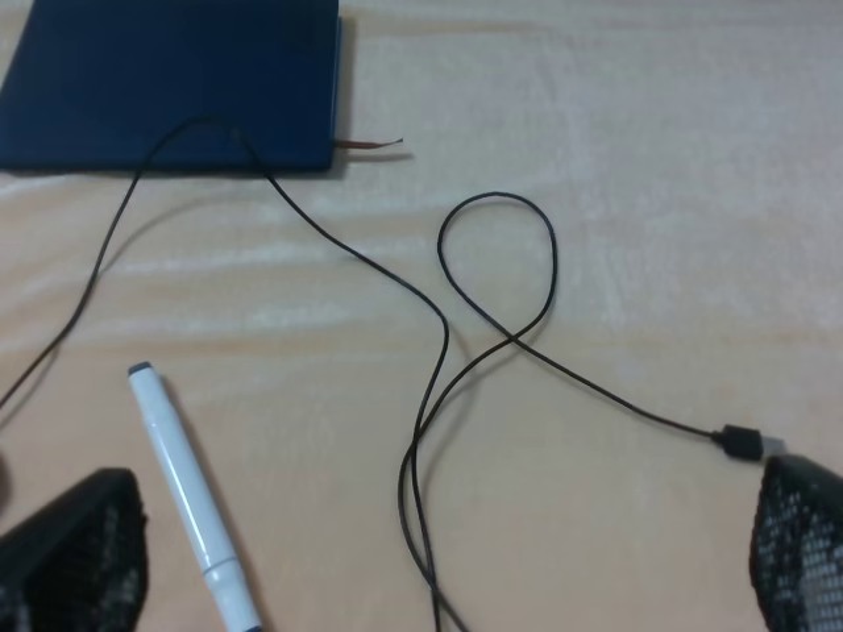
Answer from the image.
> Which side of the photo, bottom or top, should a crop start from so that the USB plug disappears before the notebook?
bottom
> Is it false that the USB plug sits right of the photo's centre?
no
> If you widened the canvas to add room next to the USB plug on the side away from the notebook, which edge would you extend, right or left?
right
